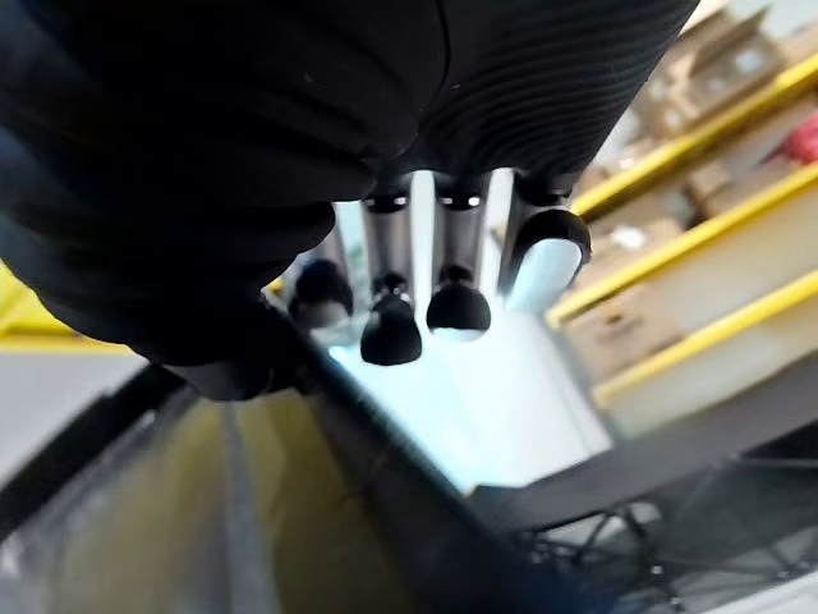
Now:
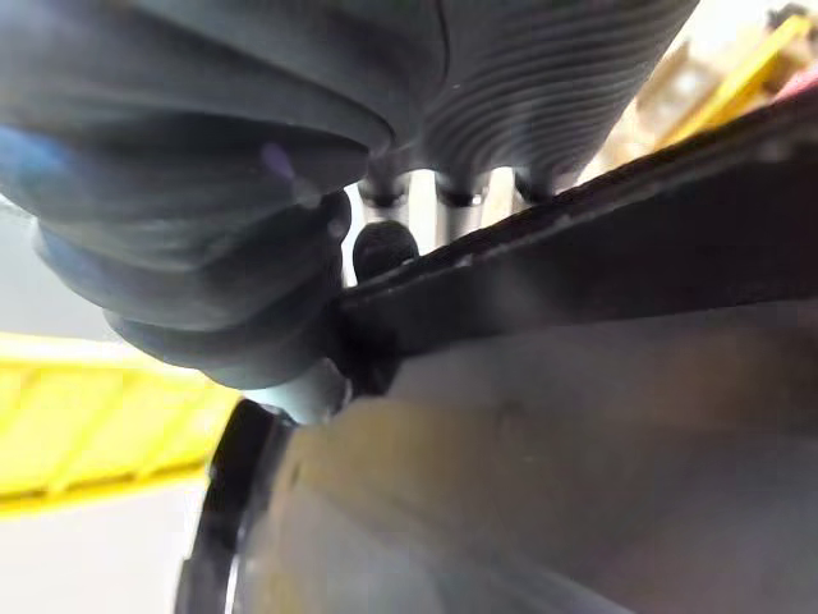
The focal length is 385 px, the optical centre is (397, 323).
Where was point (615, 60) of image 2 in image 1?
on the gripper
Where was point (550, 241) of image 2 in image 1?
moved
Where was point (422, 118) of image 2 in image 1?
on the gripper
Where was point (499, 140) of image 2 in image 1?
on the gripper
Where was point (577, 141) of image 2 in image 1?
on the gripper
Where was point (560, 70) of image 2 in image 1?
on the gripper
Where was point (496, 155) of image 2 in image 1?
on the gripper
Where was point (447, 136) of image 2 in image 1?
on the gripper
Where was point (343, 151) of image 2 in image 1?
on the gripper
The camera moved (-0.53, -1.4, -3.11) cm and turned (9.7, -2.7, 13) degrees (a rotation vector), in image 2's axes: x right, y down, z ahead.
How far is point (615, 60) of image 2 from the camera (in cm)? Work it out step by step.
In image 1: it moves with the camera, so can't triangulate
Depth ≈ 6.4 cm
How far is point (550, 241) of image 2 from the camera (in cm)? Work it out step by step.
In image 1: it moved, so can't triangulate
Depth ≈ 6.2 cm
